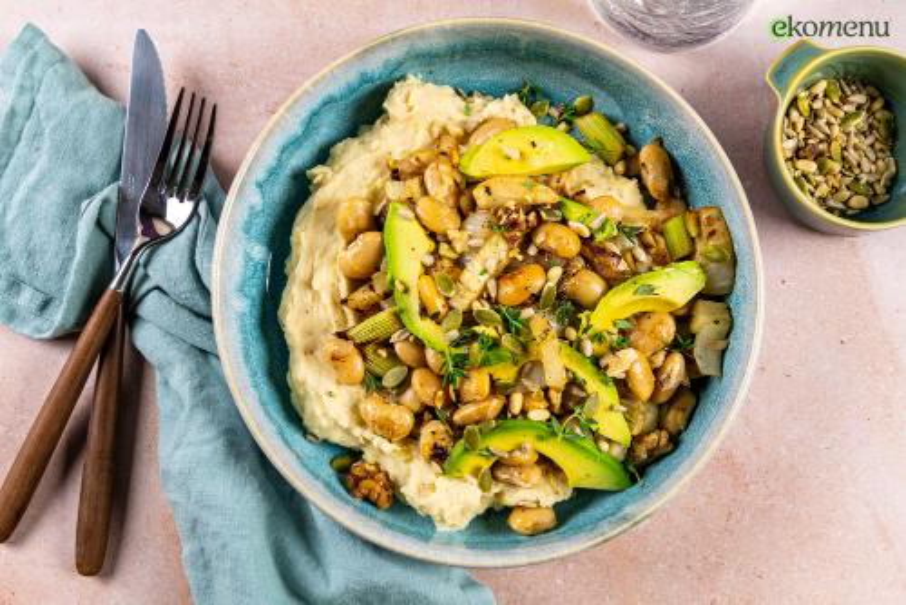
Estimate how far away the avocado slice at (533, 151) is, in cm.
47.1
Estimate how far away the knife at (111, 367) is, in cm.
50.9
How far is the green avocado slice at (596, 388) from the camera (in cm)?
46.1
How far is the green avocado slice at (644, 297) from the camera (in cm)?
46.1
